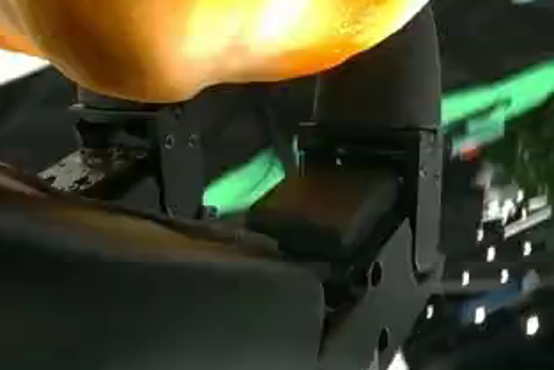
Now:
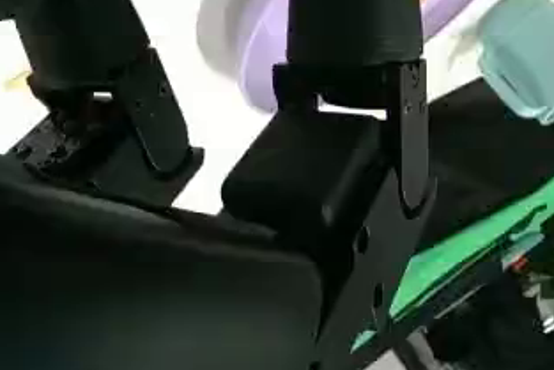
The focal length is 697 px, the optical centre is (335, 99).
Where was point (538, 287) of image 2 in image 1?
[490, 177]
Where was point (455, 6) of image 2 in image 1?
out of view
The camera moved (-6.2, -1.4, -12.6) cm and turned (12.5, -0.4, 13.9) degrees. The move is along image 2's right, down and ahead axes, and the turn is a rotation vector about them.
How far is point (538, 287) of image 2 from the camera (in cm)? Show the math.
Same point in image 1: (490, 177)
Lens distortion: small
With the camera's turn undone = (490, 177) rotated by (-12.5, 0.4, -13.9) degrees = (536, 293)
Shift in y = 293 - 287 = 6 px, too small to triangulate
Depth: about 394.5 cm
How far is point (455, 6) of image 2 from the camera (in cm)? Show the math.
Same point in image 1: out of view, so can't triangulate
Depth: about 43.7 cm
